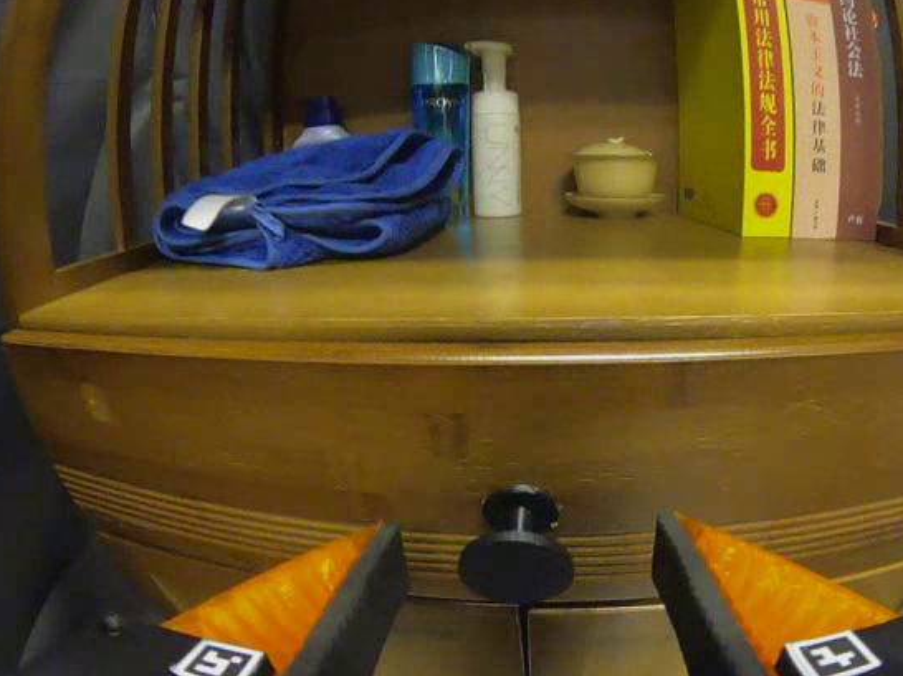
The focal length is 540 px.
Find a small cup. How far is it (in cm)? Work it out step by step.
Location: (619, 167)
Edge pixels: (573, 167), (655, 167)
Size in pixels = 655 - 573 = 82 px
Physical size ~ 7.4 cm
Distance from the camera = focal length * physical size / size in pixels = 540 * 7.4 / 82 = 48.7 cm
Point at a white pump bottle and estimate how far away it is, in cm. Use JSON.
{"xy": [493, 114], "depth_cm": 48.1}
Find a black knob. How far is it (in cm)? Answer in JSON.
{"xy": [523, 519], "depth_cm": 19.4}
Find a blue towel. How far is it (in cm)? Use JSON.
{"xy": [346, 192], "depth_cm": 30.2}
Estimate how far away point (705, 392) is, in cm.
19.1
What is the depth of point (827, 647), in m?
0.063
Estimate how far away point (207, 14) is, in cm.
34.8
